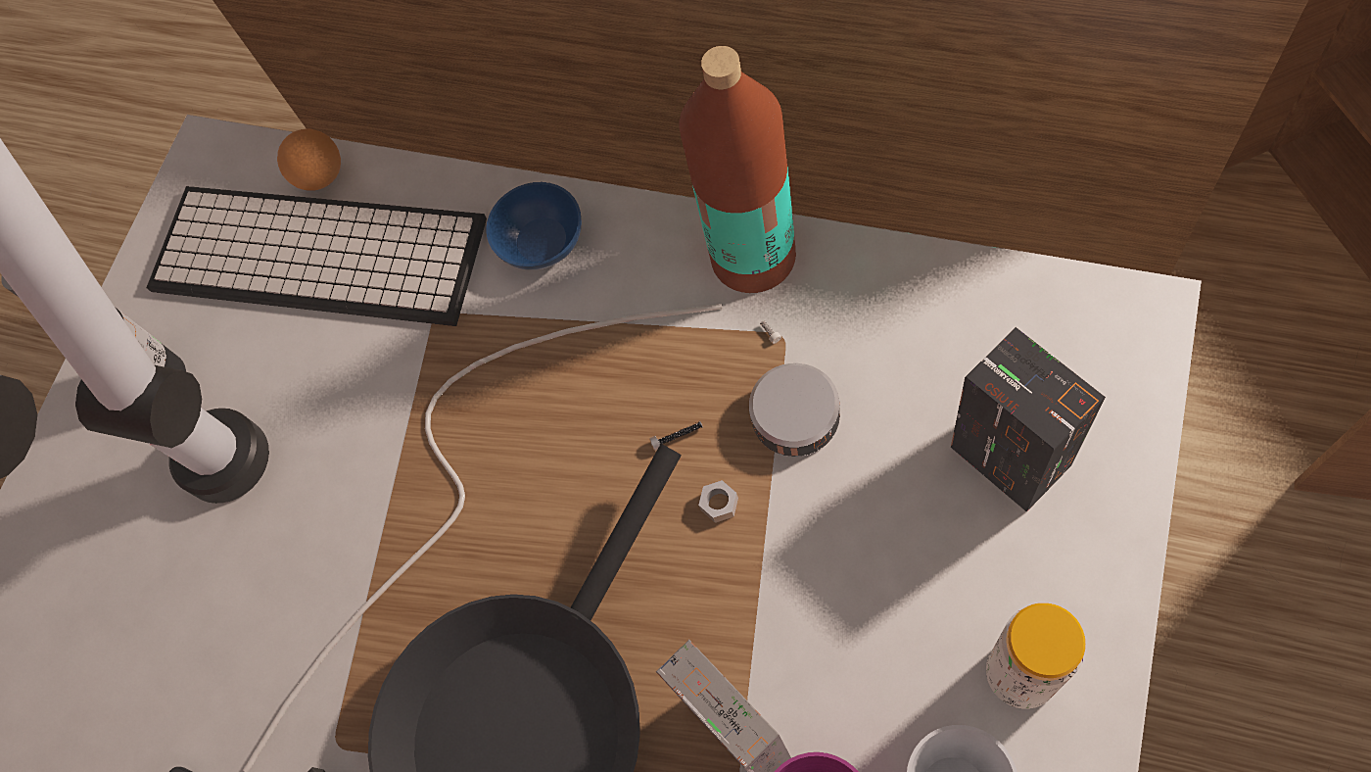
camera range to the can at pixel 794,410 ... 43.3 inches
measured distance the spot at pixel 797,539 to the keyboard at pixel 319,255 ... 23.5 inches
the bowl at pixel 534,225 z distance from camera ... 49.5 inches
